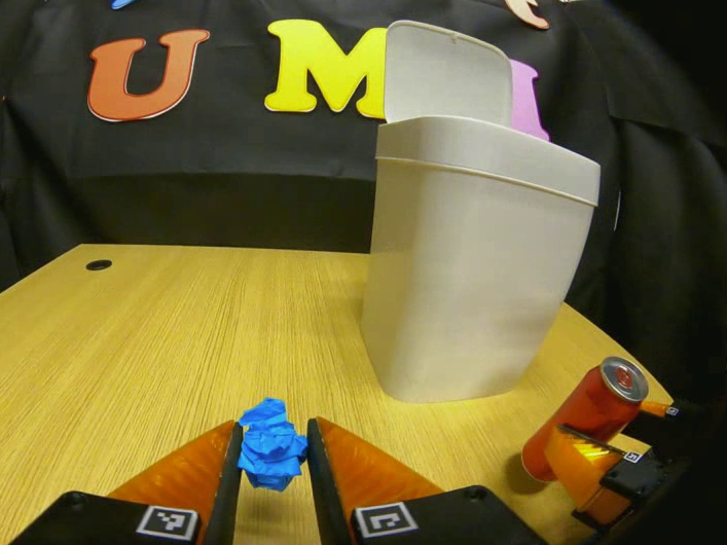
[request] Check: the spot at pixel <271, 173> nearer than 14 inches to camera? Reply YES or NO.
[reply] NO
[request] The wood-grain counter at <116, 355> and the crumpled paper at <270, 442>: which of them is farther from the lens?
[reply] the wood-grain counter
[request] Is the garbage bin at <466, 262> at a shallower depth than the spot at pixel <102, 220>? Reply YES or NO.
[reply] YES
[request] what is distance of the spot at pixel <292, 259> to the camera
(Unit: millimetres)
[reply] 580 millimetres
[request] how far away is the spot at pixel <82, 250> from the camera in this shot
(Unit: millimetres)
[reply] 473 millimetres
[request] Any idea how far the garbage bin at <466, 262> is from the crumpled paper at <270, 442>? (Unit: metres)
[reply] 0.181 metres
